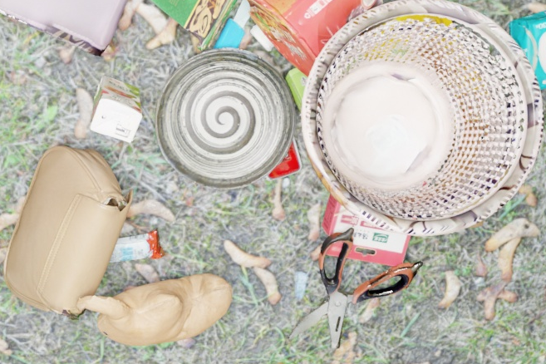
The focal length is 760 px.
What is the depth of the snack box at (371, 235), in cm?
102.2
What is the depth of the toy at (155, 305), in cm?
96.1
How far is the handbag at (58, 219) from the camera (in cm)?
94.9
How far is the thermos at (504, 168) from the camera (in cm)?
100.0
